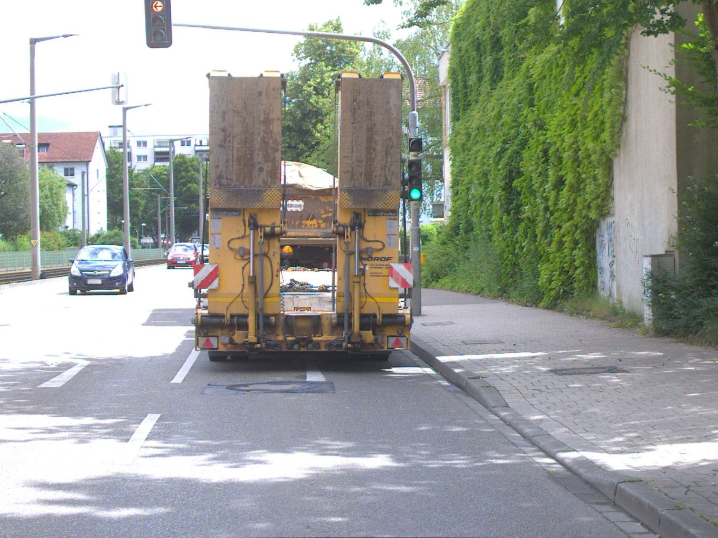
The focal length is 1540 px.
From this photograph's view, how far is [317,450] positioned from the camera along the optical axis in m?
11.6

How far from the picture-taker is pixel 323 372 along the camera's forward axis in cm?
1848

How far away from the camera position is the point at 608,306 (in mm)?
26251

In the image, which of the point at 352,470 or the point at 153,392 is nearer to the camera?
the point at 352,470

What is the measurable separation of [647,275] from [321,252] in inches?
295

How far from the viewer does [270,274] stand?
1741 cm

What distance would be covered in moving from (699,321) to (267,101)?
632cm

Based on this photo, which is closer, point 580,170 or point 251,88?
point 251,88

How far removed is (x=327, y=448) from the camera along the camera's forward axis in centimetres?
1166

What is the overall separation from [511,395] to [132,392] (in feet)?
13.1

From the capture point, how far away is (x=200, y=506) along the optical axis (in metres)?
9.11

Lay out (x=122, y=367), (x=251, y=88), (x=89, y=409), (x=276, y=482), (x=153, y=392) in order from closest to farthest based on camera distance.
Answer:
1. (x=276, y=482)
2. (x=89, y=409)
3. (x=153, y=392)
4. (x=251, y=88)
5. (x=122, y=367)

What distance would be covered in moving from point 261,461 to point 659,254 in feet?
42.3

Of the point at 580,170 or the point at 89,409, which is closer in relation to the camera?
the point at 89,409

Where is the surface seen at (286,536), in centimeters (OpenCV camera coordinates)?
(-38, 140, 809)

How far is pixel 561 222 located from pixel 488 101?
14677 mm

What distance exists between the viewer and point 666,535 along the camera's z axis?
8044 mm

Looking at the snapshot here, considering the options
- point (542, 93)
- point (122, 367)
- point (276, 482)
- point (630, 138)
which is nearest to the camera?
point (276, 482)

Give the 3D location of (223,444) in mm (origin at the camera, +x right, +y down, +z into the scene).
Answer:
(-1061, 1365, 12032)

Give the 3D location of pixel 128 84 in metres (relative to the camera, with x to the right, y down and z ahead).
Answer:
(-7.16, -5.70, 47.64)

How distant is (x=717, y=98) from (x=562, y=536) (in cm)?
1324

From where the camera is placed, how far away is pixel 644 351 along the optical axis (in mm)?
19035

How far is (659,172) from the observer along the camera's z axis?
22778 millimetres
